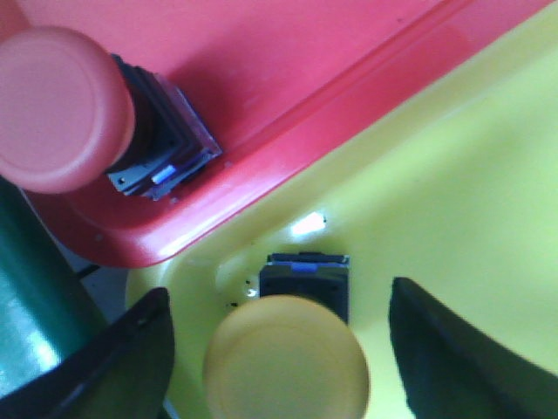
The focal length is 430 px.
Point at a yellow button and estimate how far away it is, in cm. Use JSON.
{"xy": [287, 360], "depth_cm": 9.5}
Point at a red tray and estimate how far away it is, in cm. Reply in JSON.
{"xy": [288, 78], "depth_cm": 16.8}
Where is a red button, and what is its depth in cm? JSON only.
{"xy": [61, 108], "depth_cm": 9.8}
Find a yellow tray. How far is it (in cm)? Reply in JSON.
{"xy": [453, 193], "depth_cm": 16.2}
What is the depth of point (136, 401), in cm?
8.7
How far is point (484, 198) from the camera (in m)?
0.161
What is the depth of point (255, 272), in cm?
17.4
